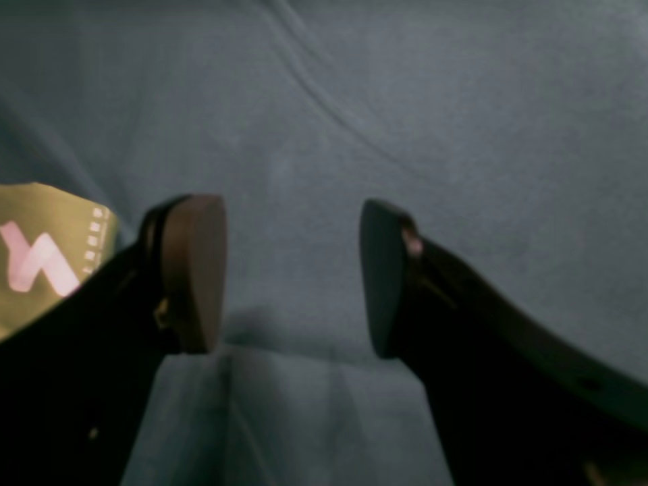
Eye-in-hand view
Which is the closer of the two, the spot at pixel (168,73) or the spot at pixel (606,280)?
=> the spot at pixel (606,280)
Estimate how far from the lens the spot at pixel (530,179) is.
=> 165 millimeters
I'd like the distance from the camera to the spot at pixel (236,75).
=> 190 millimeters
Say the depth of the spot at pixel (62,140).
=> 190 millimeters
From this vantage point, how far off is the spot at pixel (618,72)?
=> 172 millimeters
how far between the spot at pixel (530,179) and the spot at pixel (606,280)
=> 49 millimeters
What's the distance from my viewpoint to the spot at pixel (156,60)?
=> 197 millimeters
